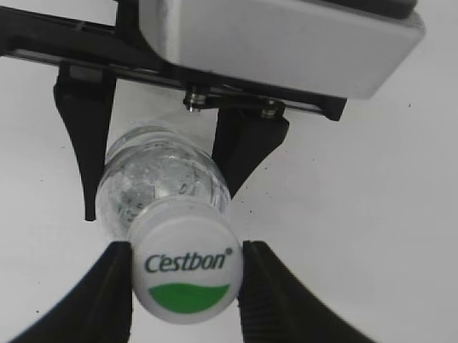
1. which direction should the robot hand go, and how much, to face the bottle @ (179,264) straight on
0.002 m left and 0.012 m up should do it.
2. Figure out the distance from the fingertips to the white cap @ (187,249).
approx 0.018 m
